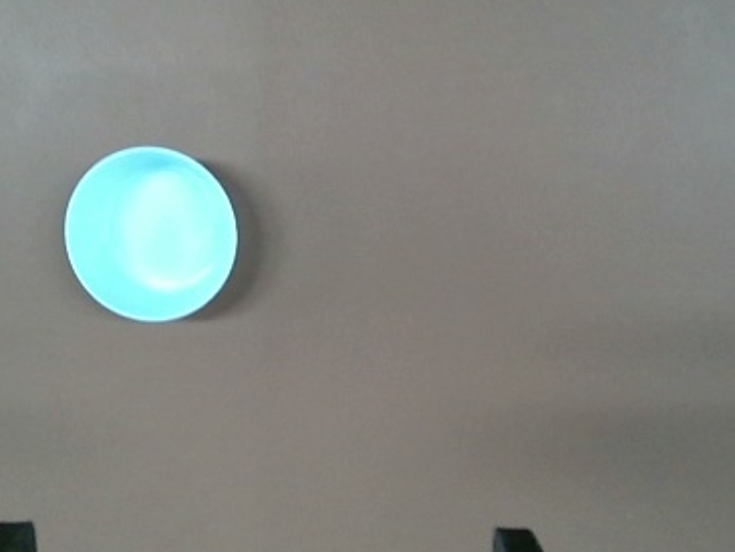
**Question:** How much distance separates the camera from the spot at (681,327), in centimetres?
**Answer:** 56.8 cm

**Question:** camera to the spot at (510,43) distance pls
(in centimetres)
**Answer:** 54.4 cm

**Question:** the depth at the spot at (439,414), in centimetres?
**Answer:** 57.9 cm

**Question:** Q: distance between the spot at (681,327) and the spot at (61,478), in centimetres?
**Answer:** 47.7 cm

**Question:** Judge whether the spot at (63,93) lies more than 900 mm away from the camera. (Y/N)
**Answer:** N

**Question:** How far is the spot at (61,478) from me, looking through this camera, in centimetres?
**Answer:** 59.3 cm

